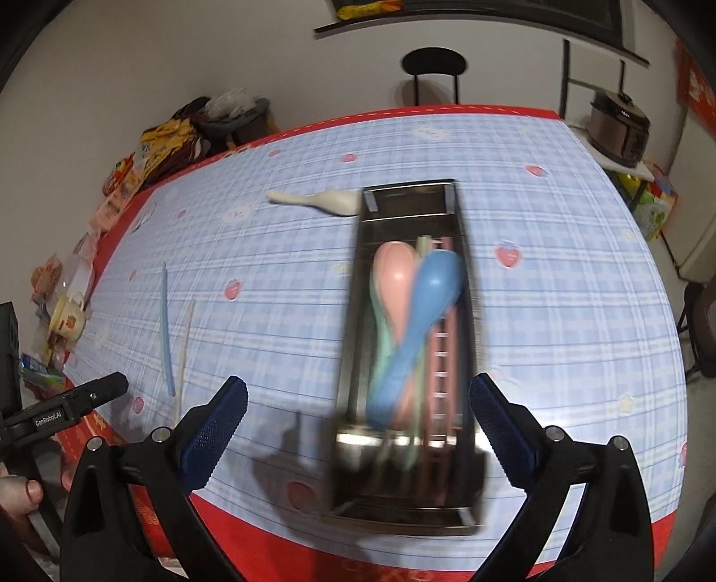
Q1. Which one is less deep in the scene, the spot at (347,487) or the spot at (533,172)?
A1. the spot at (347,487)

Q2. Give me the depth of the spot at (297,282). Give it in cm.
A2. 27.5 centimetres

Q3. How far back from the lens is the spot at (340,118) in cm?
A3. 47.2 centimetres

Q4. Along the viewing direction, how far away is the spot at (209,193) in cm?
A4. 45.7 centimetres

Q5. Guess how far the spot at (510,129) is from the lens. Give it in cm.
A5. 32.9 centimetres

